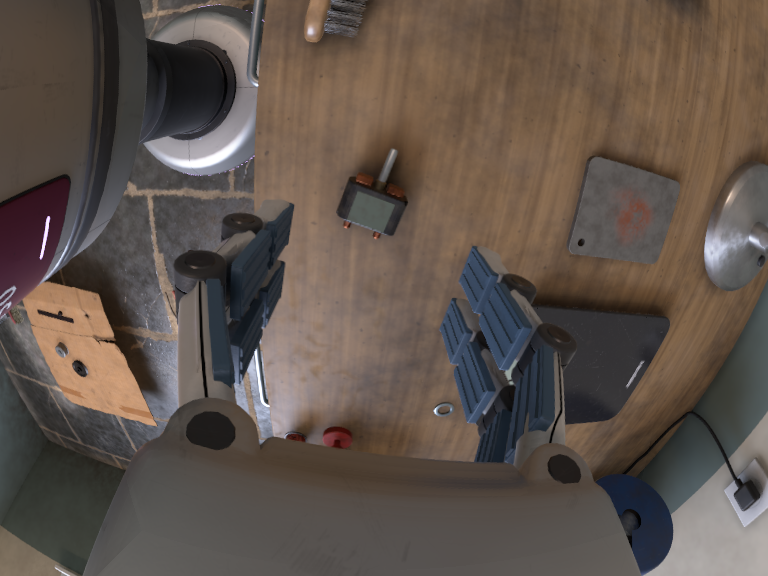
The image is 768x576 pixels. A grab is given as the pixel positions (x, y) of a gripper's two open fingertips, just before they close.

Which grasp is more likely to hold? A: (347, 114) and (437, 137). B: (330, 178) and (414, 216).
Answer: B

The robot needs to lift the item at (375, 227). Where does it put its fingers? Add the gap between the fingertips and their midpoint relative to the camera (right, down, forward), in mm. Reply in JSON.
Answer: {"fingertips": [[322, 177], [427, 205]], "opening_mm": 82, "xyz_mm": [-6, -73, 261]}

